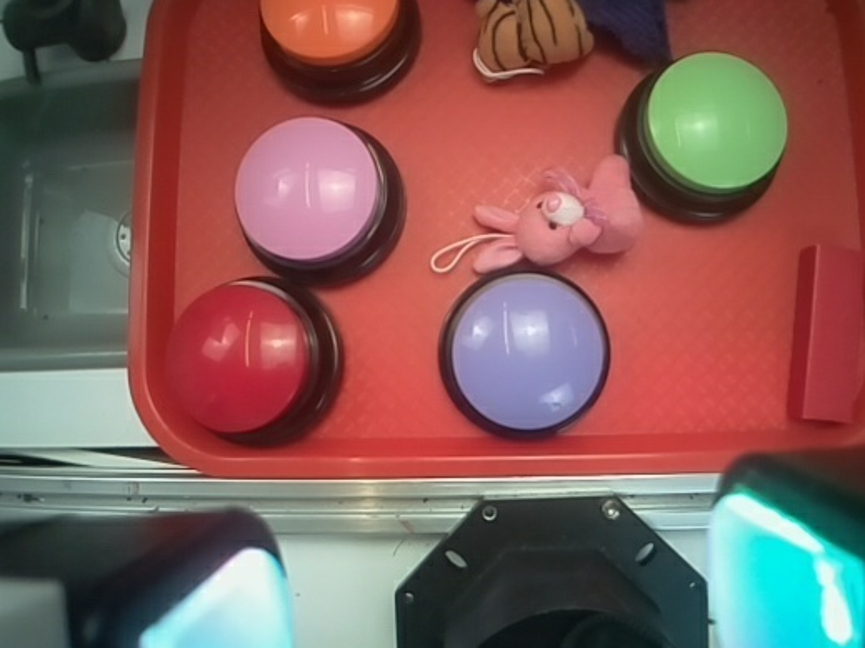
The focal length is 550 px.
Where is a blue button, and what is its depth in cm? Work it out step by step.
Location: (524, 350)
Endpoints: (439, 352), (609, 352)
Apparent span = 609 − 439 = 170 px
True span ≈ 8.2 cm
Distance = focal length × true span / apparent span = 550 × 8.2 / 170 = 26.5 cm
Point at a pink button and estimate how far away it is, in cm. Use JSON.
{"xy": [310, 194], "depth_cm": 26.3}
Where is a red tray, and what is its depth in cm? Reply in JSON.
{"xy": [725, 392], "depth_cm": 29.2}
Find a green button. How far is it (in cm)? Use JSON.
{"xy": [715, 129], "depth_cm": 26.0}
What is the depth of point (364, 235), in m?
0.27
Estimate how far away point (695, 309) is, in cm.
29.3
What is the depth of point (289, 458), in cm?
28.0
